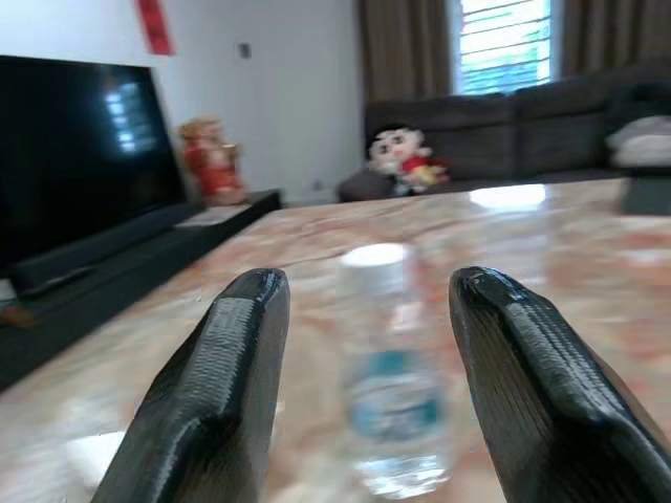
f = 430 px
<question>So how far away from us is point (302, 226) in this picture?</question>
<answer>That's 81.5 cm.</answer>
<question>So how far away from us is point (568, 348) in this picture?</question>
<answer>6.3 cm from the camera.</answer>
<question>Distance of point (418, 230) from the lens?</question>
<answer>About 67.4 cm from the camera.</answer>
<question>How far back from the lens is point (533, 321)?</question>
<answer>6.9 cm or so.</answer>
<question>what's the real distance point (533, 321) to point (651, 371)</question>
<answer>It's about 29.4 cm.</answer>
